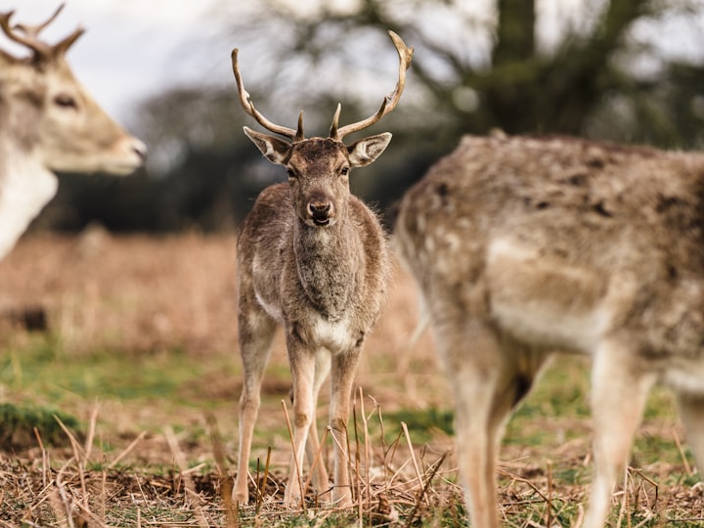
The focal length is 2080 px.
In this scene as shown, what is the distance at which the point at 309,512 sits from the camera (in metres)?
10.2

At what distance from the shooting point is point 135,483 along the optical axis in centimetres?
1172

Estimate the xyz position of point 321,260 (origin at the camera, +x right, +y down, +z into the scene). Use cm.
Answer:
(-18, -2, 1204)

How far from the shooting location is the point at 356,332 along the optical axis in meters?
12.3

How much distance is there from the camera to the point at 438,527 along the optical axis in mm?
9251

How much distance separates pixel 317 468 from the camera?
1188cm

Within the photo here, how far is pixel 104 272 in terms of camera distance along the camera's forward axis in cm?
3714

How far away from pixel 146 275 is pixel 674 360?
28313 millimetres

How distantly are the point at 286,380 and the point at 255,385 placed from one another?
7757 millimetres

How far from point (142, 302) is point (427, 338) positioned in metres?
7.24

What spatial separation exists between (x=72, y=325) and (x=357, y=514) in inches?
603

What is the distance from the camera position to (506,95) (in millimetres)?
40170

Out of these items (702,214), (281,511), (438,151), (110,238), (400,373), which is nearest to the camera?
(702,214)

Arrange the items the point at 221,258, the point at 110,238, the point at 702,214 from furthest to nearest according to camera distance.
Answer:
the point at 110,238 → the point at 221,258 → the point at 702,214

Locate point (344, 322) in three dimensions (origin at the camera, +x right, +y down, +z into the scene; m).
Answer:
(-0.04, 0.34, 12.18)

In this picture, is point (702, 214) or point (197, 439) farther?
point (197, 439)

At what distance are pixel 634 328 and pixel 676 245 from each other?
437 mm

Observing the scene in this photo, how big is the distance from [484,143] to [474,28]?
31.4 meters

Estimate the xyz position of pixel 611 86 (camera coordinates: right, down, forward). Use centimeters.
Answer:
(489, -334, 3919)

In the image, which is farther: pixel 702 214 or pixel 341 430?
pixel 341 430

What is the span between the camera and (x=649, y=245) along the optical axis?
845cm

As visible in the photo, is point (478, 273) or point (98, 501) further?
point (98, 501)

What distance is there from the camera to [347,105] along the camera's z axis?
1565 inches
